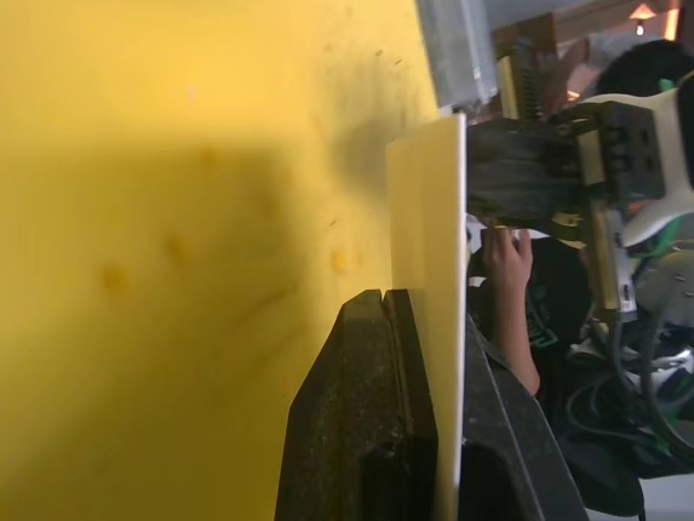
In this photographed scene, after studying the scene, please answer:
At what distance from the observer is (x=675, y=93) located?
18.1 centimetres

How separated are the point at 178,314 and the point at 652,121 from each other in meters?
0.190

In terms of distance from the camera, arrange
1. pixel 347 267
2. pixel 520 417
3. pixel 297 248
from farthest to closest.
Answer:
pixel 347 267
pixel 297 248
pixel 520 417

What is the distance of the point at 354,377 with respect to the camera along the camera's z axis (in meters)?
0.066

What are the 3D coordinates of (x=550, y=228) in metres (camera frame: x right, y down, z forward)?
(0.085, -0.013, 0.198)

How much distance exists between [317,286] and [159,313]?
6.1cm

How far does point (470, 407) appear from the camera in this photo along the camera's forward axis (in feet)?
0.200

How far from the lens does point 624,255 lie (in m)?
0.182

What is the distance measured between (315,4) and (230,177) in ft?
0.324

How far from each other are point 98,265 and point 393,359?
48 mm

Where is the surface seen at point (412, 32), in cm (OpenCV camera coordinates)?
(4.7, -16.4, 34.4)

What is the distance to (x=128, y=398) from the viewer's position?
77 mm

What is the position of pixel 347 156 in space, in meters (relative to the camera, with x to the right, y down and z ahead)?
(0.000, -0.038, 0.177)

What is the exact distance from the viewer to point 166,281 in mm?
88

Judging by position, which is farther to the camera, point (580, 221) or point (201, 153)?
point (580, 221)

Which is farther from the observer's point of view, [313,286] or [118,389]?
[313,286]

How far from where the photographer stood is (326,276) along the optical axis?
0.482 ft

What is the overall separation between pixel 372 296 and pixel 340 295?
5.2cm

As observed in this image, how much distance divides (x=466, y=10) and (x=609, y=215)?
249 mm

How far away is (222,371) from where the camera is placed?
0.096 meters

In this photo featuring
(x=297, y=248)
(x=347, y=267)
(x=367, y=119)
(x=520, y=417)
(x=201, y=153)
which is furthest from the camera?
(x=367, y=119)

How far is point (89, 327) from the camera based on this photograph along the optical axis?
73 millimetres

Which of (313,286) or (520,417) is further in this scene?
(313,286)
